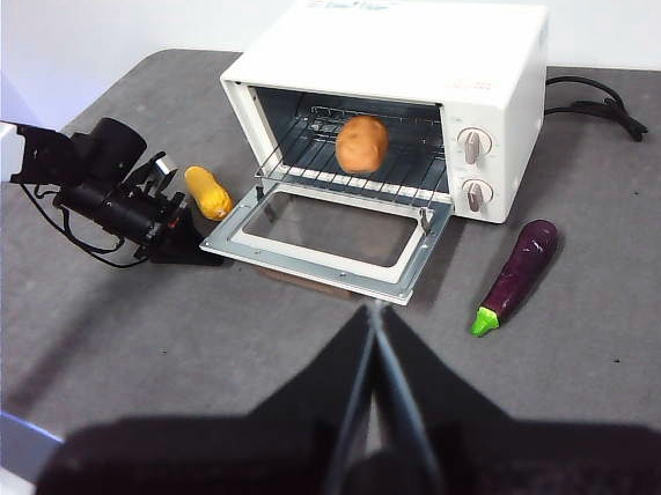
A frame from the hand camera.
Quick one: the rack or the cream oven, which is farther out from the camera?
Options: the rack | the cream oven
the rack

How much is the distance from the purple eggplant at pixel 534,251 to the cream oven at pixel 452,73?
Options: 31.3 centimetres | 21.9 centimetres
21.9 centimetres

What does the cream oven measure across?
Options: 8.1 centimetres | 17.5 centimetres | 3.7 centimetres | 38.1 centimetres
38.1 centimetres

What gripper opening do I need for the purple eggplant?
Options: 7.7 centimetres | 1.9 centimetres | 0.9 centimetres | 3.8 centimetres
3.8 centimetres

